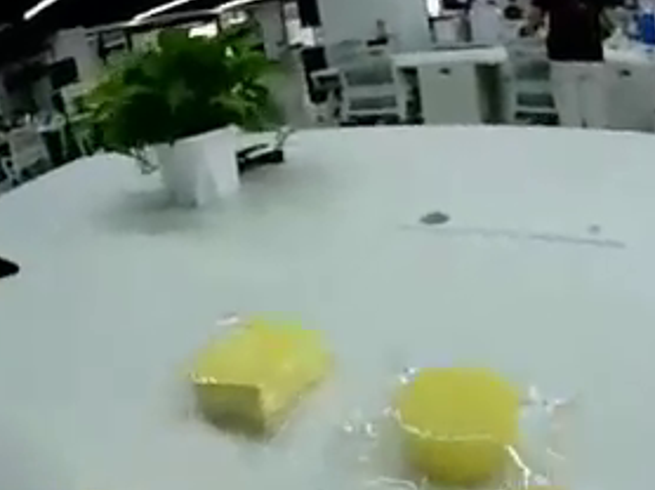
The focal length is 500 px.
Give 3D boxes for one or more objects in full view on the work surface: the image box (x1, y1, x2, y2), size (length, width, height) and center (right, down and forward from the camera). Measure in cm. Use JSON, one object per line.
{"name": "yellow square sponge", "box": [396, 368, 518, 488], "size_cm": [7.5, 6.3, 3.9], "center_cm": [8.3, 11.7, 29.1]}

